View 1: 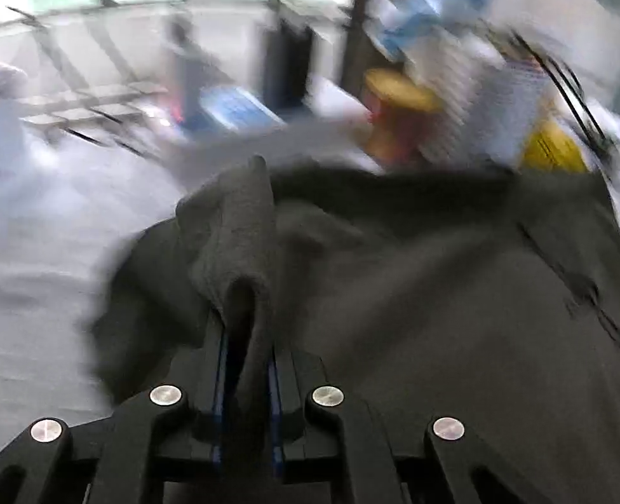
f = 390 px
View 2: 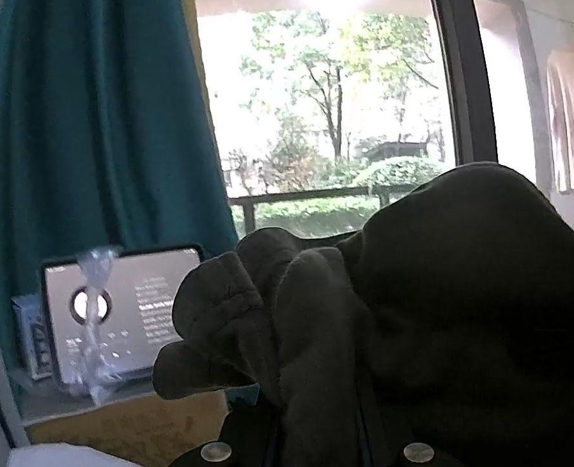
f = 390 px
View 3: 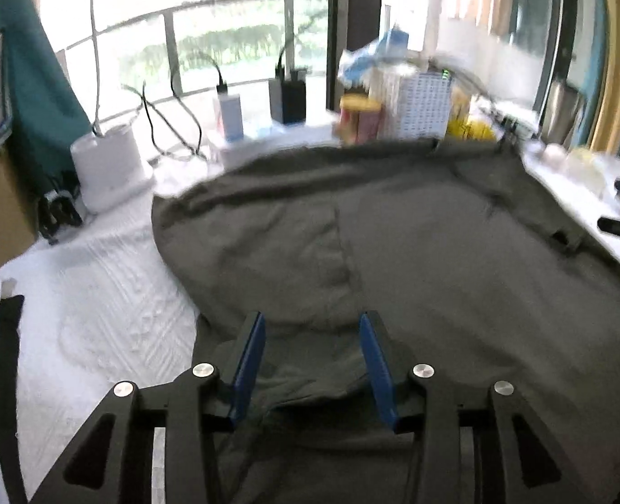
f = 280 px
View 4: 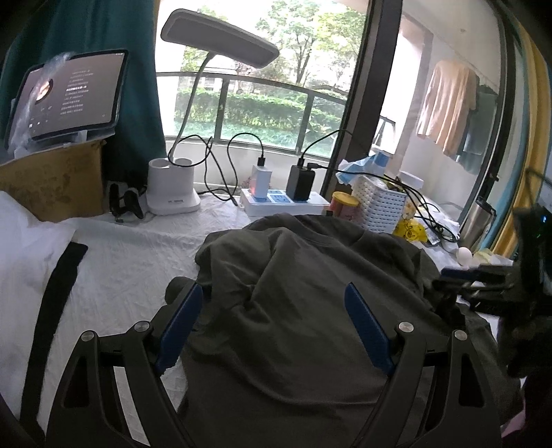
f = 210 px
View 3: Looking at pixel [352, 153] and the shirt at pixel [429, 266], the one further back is pixel [352, 153].
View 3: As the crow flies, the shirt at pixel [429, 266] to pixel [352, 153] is 162 millimeters.
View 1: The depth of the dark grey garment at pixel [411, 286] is 229 millimeters.
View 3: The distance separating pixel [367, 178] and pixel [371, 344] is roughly 225 millimeters.
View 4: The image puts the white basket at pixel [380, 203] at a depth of 372 millimeters.
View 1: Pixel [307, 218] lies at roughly 239 millimeters from the camera.
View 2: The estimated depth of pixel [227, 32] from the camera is 1425 millimeters.
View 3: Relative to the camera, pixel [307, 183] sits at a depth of 275 millimeters.
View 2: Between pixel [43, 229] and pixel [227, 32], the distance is 1226 millimeters.
